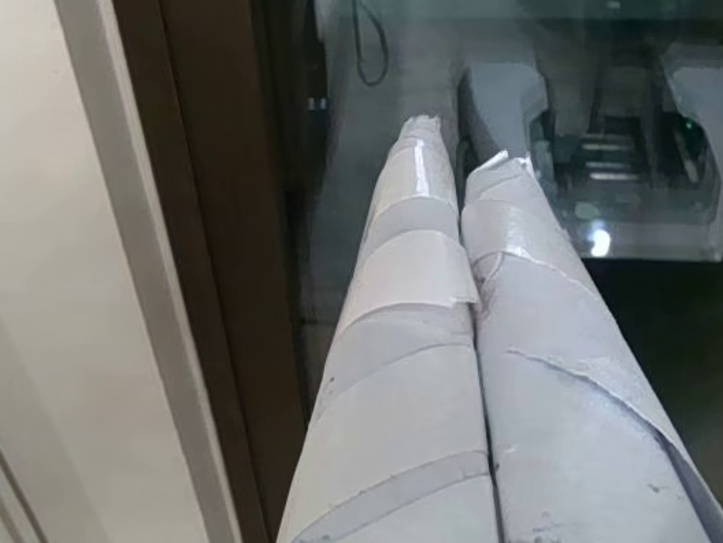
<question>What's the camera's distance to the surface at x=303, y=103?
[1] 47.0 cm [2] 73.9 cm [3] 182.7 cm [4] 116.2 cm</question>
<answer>[2]</answer>
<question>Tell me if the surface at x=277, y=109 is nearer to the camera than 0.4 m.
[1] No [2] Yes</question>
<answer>[1]</answer>
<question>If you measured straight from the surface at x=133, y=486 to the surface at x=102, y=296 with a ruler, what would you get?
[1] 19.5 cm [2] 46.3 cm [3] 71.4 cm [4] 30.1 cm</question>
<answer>[4]</answer>
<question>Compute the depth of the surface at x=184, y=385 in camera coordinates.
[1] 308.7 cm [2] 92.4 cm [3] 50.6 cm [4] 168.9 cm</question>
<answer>[2]</answer>
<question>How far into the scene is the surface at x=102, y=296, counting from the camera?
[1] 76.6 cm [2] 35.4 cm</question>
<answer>[1]</answer>
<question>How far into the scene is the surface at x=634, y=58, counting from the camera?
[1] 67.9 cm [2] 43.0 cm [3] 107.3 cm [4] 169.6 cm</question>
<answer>[1]</answer>
